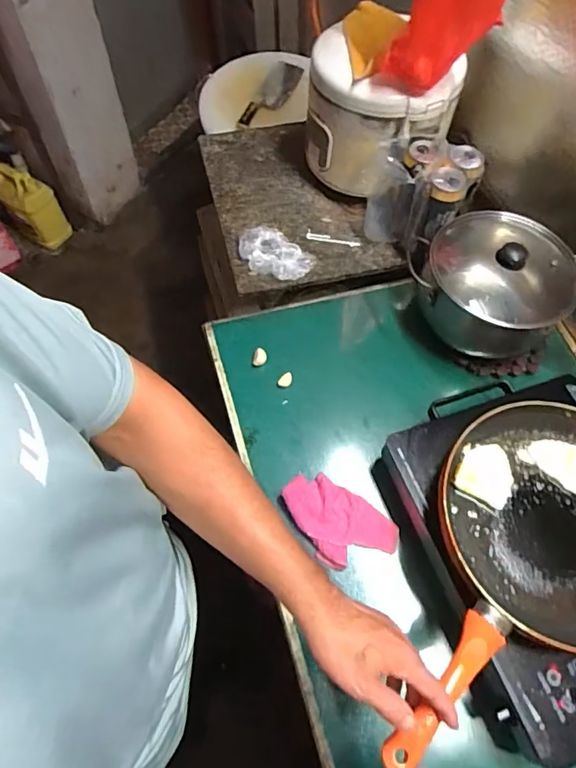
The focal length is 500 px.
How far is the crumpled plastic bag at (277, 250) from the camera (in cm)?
90.9
